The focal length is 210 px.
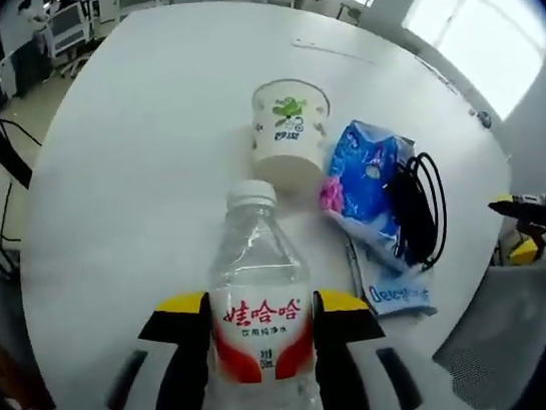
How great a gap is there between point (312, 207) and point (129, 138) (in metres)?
0.190

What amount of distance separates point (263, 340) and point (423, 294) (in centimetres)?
16.4

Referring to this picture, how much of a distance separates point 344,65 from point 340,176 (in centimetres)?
35.9

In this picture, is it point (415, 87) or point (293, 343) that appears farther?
point (415, 87)

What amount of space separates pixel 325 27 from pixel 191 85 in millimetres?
670

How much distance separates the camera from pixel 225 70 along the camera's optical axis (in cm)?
25.6

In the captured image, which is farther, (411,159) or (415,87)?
(415,87)

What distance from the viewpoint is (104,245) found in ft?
0.404

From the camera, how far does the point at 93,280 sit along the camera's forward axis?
10.9cm

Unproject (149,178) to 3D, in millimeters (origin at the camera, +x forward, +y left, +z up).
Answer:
(157, 105, 22)

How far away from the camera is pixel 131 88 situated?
0.205 meters

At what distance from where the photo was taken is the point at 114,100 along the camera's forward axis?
0.622 ft

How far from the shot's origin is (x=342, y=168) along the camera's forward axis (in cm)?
17.5

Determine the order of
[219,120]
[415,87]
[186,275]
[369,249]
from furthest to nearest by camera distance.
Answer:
1. [415,87]
2. [219,120]
3. [369,249]
4. [186,275]

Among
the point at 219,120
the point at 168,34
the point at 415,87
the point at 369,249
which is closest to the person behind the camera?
the point at 369,249

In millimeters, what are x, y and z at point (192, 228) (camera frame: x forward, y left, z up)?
(149, 59, -17)

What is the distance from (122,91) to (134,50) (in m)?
0.169

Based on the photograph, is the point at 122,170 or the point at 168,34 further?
the point at 168,34

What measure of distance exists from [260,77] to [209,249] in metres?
0.245

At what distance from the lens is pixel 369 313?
82mm

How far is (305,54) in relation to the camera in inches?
13.69

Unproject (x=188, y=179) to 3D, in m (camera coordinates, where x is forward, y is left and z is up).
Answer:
(0.166, 0.070, 0.021)

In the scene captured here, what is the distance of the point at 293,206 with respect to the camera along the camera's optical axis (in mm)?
176
